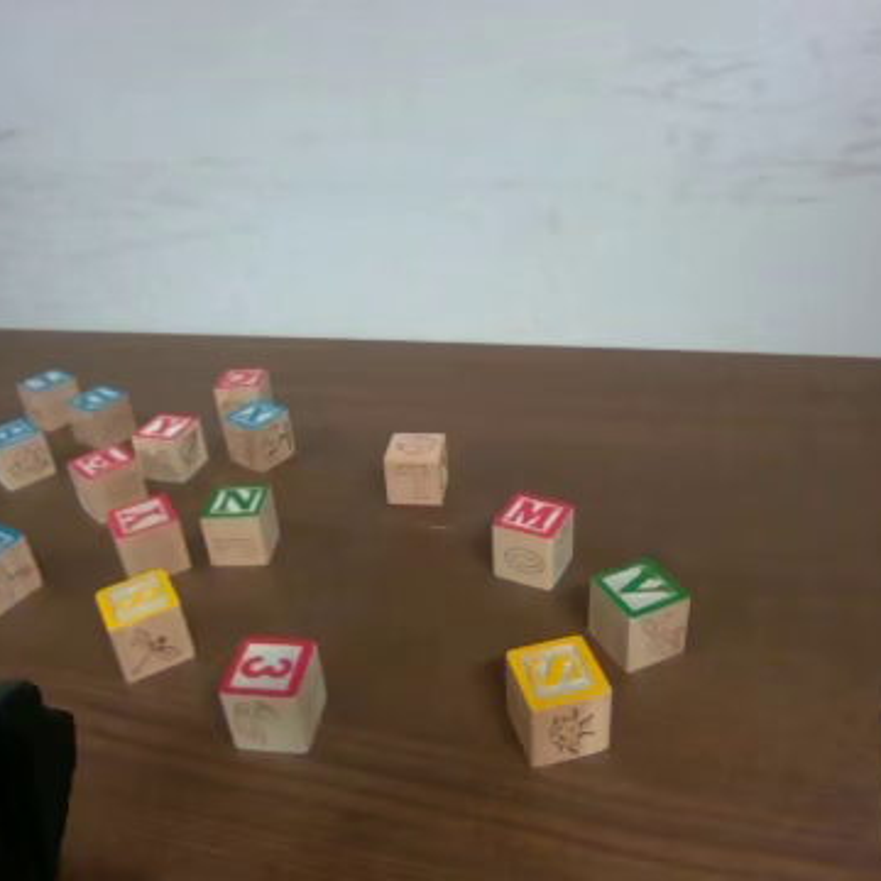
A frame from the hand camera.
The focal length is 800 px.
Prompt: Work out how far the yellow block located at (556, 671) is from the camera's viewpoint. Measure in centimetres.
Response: 28.9 cm.

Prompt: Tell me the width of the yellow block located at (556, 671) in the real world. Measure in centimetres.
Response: 3.0 cm.

